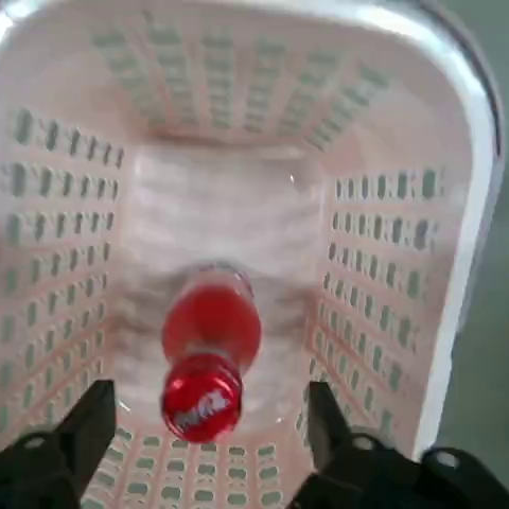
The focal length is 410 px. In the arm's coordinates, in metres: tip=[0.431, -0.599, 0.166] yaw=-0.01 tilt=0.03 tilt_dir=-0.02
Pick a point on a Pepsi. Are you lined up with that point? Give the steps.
Pepsi: pixel (213, 323)
Spot straight below the gripper: (213, 393)
Offset right in the picture: about -0.001 m
Offset up in the picture: about 0.018 m
Picture right, in the arm's axes = (cos(yaw), sin(yaw)) = (cos(-0.01), sin(-0.01)) = (1.000, -0.010)
Picture up, in the arm's axes = (-sin(yaw), cos(yaw)) = (0.010, 1.000)
Move = offset right * picture right + offset up * picture up = -0.001 * (1.000, -0.010) + 0.018 * (0.010, 1.000) = (-0.001, 0.018) m
New position = tip + move = (0.431, -0.599) + (-0.001, 0.018) = (0.430, -0.581) m
Length of the move = sqrt((-0.001)^2 + 0.018^2) = 0.018 m
Lined up (within 0.02 m)? 0.018 < 0.02, so yes
